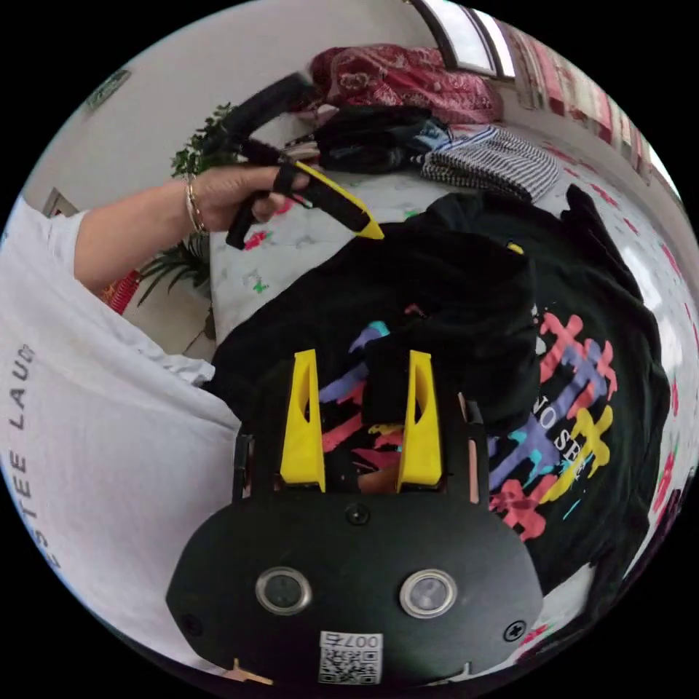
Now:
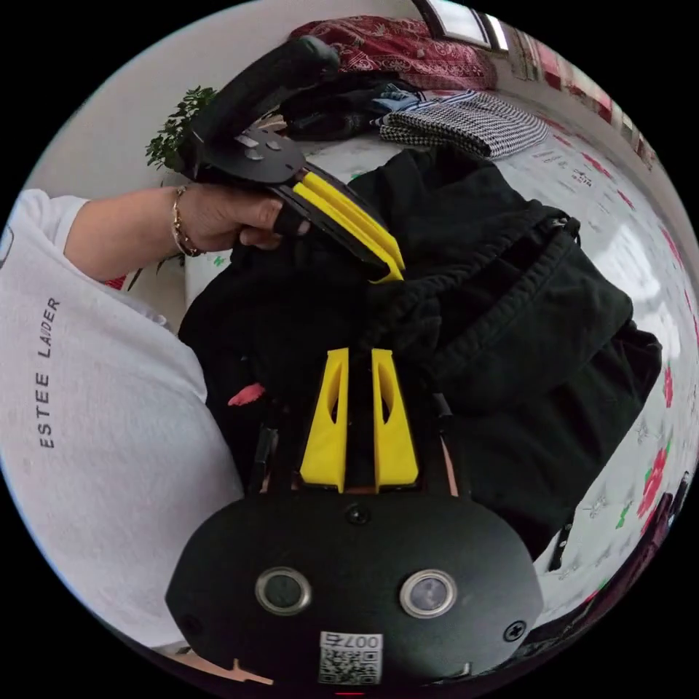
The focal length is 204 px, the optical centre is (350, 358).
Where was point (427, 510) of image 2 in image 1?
on the gripper
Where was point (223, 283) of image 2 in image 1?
[272, 316]
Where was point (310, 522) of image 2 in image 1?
on the gripper
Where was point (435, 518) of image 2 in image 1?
on the gripper
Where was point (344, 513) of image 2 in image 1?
on the gripper
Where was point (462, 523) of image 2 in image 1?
on the gripper
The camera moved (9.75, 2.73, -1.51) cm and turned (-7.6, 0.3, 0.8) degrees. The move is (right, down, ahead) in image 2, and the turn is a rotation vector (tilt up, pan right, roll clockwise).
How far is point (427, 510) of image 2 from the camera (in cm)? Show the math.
Same point in image 1: it moves with the camera, so can't triangulate
Depth ≈ 4.3 cm
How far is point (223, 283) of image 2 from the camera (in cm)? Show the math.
Same point in image 1: (272, 316)
Lens distortion: too large to triangulate
Depth ≈ 30.1 cm
